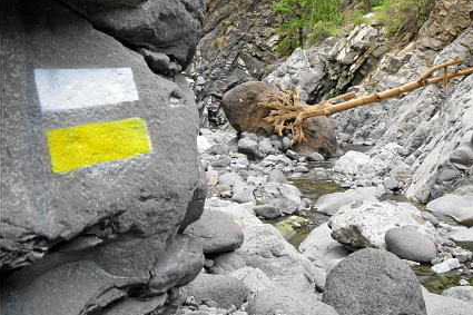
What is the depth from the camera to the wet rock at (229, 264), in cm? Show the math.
Edges: (209, 269), (245, 261)
Physical span parallel to the image plane ≈ 36.7 cm
Span in the image = sqrt((245 - 209)^2 + (269 - 261)^2) = 37 px
Focal length ≈ 470 px
Depth = focal length * physical span / span in the image = 470 * 36.7 / 37 = 466.2 cm
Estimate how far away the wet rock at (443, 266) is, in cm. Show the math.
Edges: (433, 271), (458, 260)
Physical span parallel to the image plane ≈ 30.5 cm
Span in the image = sqrt((458 - 433)^2 + (271 - 260)^2) = 27 px
Depth = focal length * physical span / span in the image = 470 * 30.5 / 27 = 530.9 cm
